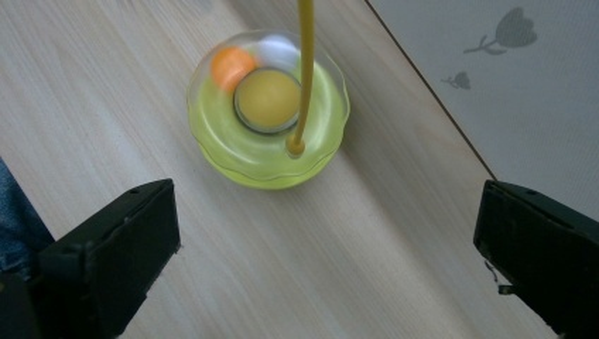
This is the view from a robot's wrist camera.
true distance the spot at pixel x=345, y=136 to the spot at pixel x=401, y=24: 83 mm
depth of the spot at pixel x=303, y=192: 208 mm
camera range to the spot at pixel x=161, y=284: 193 mm
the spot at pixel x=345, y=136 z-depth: 215 mm
